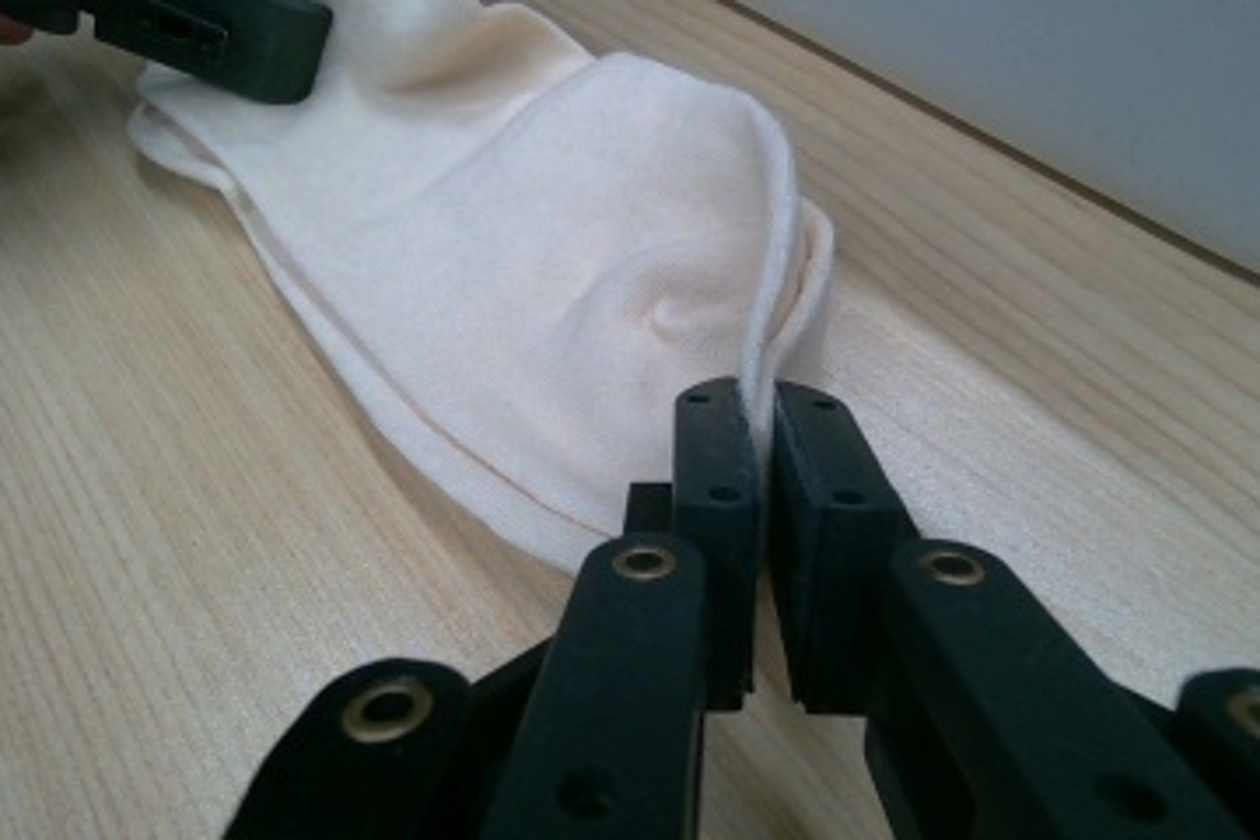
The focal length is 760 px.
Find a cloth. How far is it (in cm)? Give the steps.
Position in the image: (540, 236)
Endpoints: (331, 361), (672, 71)
Apparent size = √((672 − 331)² + (361 − 71)²) = 448 px
Real size ≈ 8.4 cm
Depth = focal length × real size / apparent size = 760 × 8.4 / 448 = 14.2 cm
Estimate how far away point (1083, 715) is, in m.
0.052
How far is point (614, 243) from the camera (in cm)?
13.5
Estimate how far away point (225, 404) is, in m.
0.135
